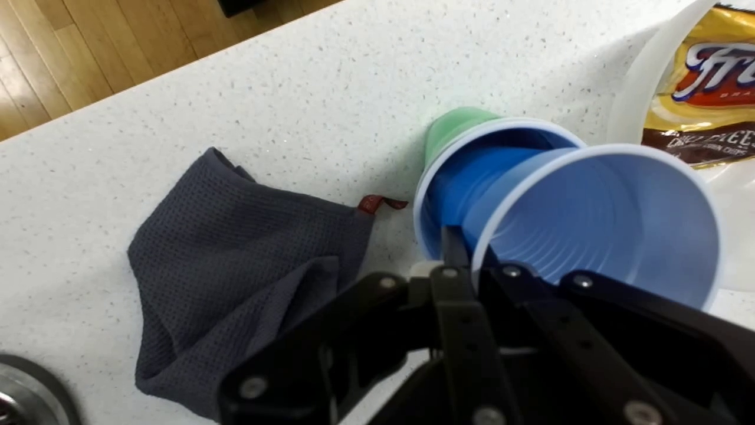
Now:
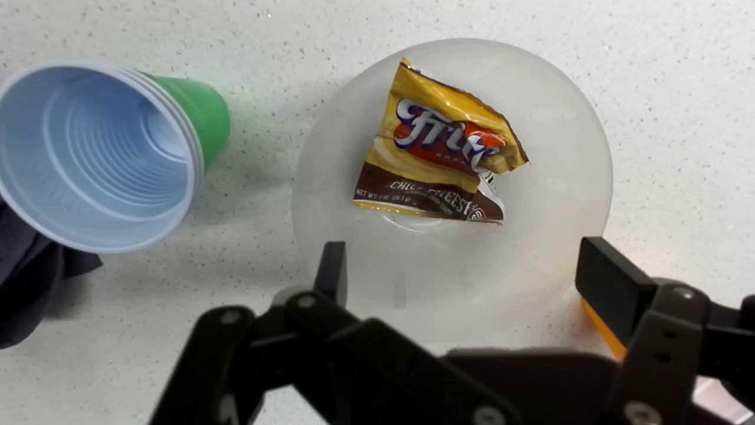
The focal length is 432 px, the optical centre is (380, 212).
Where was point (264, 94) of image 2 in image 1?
[512, 95]
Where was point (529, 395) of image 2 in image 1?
on the gripper
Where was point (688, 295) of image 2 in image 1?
on the gripper
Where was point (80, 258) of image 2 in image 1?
hidden
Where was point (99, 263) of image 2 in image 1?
hidden
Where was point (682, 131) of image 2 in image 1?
out of view
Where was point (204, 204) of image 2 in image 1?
hidden
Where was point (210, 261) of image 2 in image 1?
hidden
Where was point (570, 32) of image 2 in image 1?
out of view
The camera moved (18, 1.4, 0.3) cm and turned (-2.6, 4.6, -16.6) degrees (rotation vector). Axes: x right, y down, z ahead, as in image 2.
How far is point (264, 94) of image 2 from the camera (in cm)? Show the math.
In image 1: (512, 95)
Lens distortion: small
With the camera's turn undone = (512, 95) rotated by (2.6, -4.6, 16.6) degrees = (507, 114)
Parallax in x = 507 - 264 = 243 px
Pixels from centre = 507 - 380 = 127 px
Depth = (focal length * move right - pixels from centre * move ahead) / parallax = (432 * 18 - 127 * 0.3) / 243 = (7776 - 38.1) / 243 = 7737.9 / 243 = 31.8 cm
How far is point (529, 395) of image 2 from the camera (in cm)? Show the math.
In image 1: it moves with the camera, so can't triangulate
Depth ~ 8.4 cm
